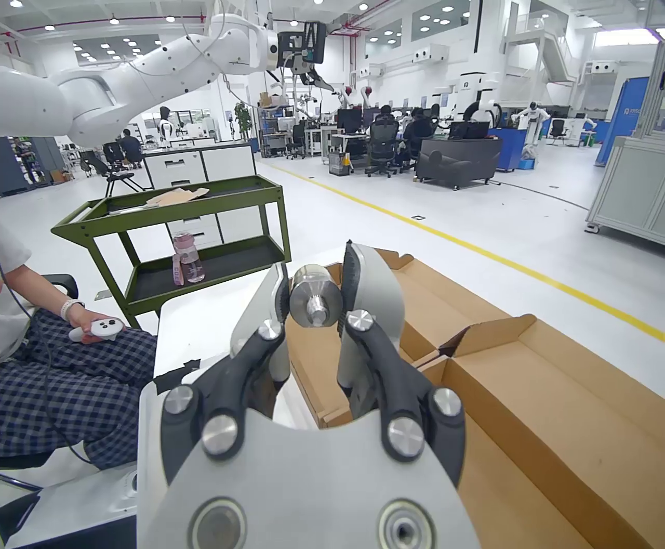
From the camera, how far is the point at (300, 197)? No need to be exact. 3.5 m
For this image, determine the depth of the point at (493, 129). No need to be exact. 3.8 m
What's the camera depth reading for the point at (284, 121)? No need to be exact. 5.9 m
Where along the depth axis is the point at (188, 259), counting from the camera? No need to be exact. 1.0 m
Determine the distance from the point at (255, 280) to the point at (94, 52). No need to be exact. 8.5 m
